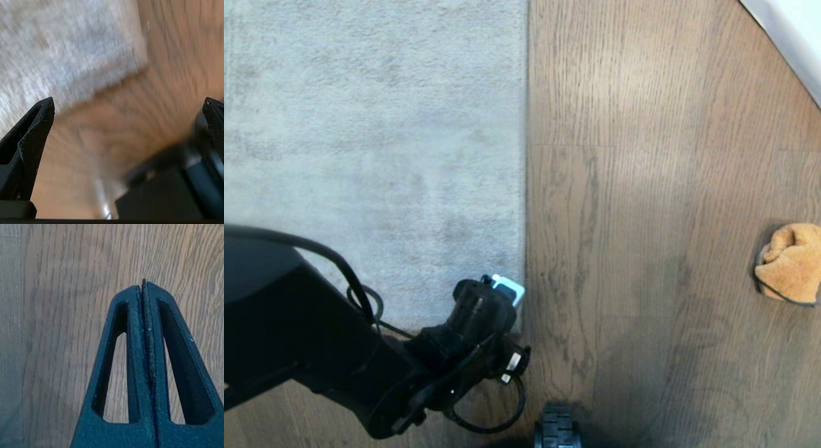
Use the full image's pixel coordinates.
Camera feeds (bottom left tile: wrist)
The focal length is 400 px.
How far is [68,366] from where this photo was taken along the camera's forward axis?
49.4 cm

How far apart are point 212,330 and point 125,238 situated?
5.92 inches

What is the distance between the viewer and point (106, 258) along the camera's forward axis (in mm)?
437

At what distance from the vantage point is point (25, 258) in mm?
439

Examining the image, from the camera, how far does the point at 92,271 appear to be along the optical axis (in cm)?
44.3

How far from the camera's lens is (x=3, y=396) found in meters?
0.51

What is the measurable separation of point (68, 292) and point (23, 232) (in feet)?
0.27

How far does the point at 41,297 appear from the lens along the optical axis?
18.01 inches

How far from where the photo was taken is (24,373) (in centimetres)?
49.9

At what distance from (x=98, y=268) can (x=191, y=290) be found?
0.357 feet

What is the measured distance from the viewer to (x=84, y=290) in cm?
45.2

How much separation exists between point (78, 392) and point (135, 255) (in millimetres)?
189

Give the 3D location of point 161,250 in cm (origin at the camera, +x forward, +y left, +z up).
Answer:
(43.2, -5.3, 9.4)

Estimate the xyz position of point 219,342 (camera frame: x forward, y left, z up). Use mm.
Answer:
(476, -127, -7)

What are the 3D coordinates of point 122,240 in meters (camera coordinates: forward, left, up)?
(0.428, -0.010, 0.105)

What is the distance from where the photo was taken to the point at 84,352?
19.11 inches
